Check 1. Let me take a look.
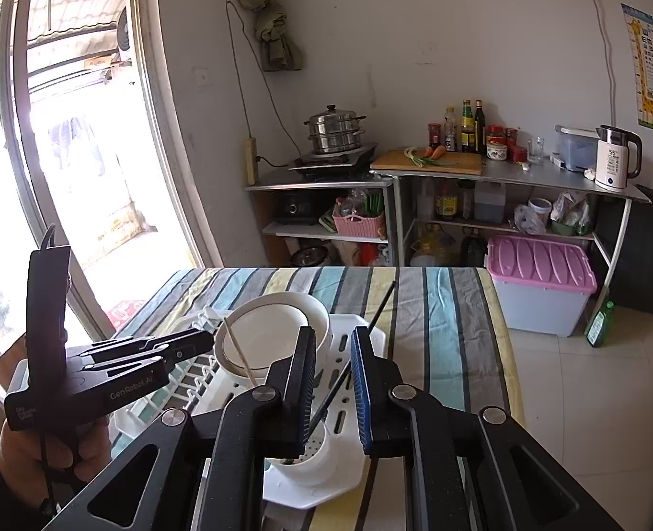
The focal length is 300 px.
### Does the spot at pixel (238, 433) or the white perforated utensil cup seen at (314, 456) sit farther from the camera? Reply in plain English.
Comparing how far the spot at pixel (238, 433) and the white perforated utensil cup seen at (314, 456) are from the camera, the farther is the white perforated utensil cup seen at (314, 456).

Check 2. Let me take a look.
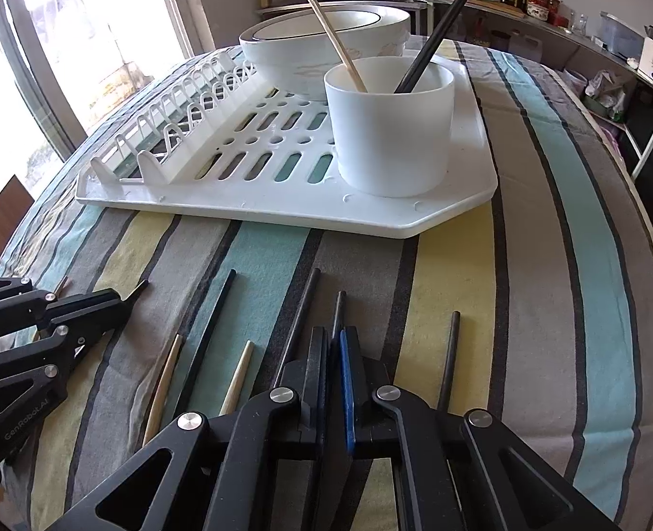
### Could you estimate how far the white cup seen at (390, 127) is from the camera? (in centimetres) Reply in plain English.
From the look of it, the white cup seen at (390, 127) is 12 centimeters from the camera.

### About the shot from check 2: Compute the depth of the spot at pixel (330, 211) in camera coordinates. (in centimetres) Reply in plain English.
The estimated depth of the spot at pixel (330, 211) from the camera is 15 centimeters.

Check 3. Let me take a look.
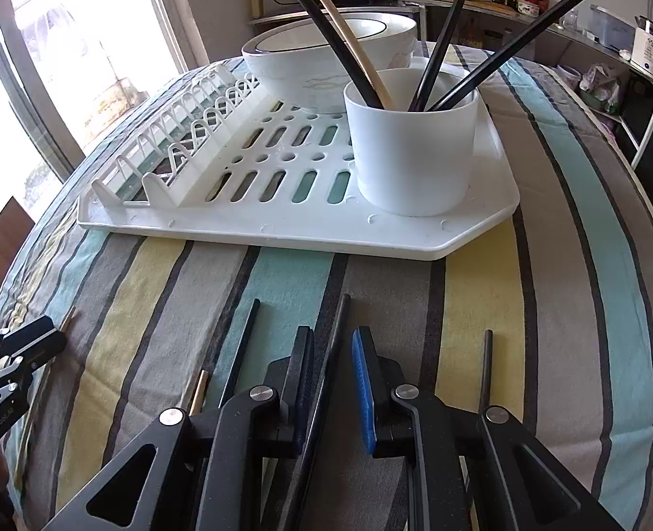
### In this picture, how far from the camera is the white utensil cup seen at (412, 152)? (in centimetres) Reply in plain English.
Measured from the camera, the white utensil cup seen at (412, 152) is 12 centimeters away.

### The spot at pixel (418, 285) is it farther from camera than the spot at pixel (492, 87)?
no

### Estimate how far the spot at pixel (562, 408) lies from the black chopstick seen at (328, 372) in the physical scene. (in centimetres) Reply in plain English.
The distance of the black chopstick seen at (328, 372) from the spot at pixel (562, 408) is about 12 centimeters.

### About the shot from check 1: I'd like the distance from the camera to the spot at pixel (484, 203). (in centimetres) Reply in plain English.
The scene depth at the spot at pixel (484, 203) is 125 centimeters.

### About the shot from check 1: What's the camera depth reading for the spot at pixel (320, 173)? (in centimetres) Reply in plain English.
From the lens, the spot at pixel (320, 173) is about 125 centimeters away.

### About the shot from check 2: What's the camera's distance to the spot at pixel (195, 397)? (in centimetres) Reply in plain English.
The estimated depth of the spot at pixel (195, 397) from the camera is 12 centimeters.

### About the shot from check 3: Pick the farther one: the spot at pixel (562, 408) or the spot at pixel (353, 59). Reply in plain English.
From the camera's viewpoint, the farther of the spot at pixel (562, 408) and the spot at pixel (353, 59) is the spot at pixel (353, 59).

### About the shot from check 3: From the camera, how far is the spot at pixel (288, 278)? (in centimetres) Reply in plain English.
The spot at pixel (288, 278) appears at a camera distance of 16 centimeters.

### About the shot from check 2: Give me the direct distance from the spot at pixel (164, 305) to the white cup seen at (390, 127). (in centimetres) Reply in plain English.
The estimated distance from the white cup seen at (390, 127) to the spot at pixel (164, 305) is 15 centimeters.

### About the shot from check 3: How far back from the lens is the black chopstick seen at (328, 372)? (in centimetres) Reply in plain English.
The estimated depth of the black chopstick seen at (328, 372) from the camera is 12 centimeters.

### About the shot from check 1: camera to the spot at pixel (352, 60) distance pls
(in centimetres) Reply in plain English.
The spot at pixel (352, 60) has a depth from the camera of 128 centimeters.

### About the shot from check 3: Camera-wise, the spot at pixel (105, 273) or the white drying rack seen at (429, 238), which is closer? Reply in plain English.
Of the spot at pixel (105, 273) and the white drying rack seen at (429, 238), the camera is closer to the white drying rack seen at (429, 238).

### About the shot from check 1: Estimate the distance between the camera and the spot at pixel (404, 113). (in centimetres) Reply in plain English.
From the lens, the spot at pixel (404, 113) is about 133 centimeters away.

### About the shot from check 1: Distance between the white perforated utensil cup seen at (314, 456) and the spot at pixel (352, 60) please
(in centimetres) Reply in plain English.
The 3D distance between the white perforated utensil cup seen at (314, 456) and the spot at pixel (352, 60) comes to 164 centimeters.

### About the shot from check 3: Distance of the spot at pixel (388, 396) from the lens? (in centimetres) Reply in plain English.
From the look of it, the spot at pixel (388, 396) is 8 centimeters from the camera.

